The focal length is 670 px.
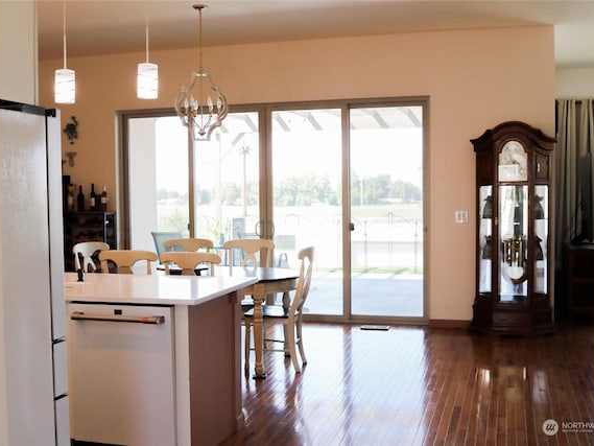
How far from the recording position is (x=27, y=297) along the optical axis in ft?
6.83

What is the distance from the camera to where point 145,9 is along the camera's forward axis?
231 inches

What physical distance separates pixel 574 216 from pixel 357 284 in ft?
10.4

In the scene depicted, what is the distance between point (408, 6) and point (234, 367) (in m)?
3.67

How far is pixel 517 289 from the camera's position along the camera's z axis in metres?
6.53

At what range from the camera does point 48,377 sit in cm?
218

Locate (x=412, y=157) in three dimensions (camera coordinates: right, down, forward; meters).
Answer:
(1.22, -0.69, 7.10)

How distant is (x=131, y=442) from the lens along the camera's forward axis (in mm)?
3459

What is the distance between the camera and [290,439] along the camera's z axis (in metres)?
3.77

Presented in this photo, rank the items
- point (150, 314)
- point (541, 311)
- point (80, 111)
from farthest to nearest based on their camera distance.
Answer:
point (80, 111) > point (541, 311) > point (150, 314)

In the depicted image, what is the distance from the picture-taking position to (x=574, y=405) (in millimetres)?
4315

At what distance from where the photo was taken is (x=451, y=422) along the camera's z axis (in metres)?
4.01

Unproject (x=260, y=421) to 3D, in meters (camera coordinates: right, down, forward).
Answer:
(-0.22, 1.20, 4.05)

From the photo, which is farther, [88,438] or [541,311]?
[541,311]

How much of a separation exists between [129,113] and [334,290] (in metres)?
3.11

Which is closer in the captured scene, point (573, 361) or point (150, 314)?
point (150, 314)

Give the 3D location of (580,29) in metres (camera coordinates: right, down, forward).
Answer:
(2.82, -1.92, 6.72)

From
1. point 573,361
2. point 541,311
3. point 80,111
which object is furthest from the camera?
point 80,111

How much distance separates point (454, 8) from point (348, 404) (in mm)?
3632

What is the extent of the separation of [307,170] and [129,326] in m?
4.18

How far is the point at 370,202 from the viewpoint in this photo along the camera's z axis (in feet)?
23.6

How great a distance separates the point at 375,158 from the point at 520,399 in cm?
336
